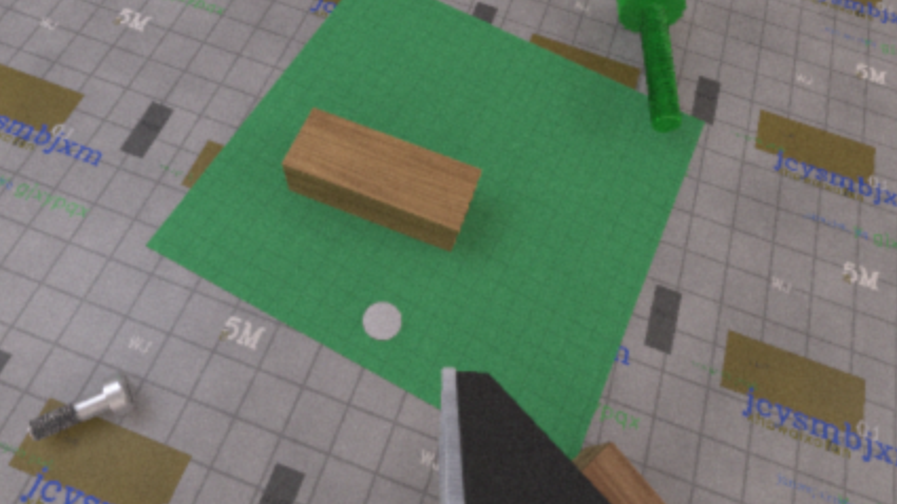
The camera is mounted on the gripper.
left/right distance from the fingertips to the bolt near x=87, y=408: 6 inches left
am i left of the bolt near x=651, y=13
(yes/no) yes
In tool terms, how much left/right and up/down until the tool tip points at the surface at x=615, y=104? 7 inches right, 1 inch up
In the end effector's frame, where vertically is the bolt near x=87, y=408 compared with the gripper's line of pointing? 5 inches down
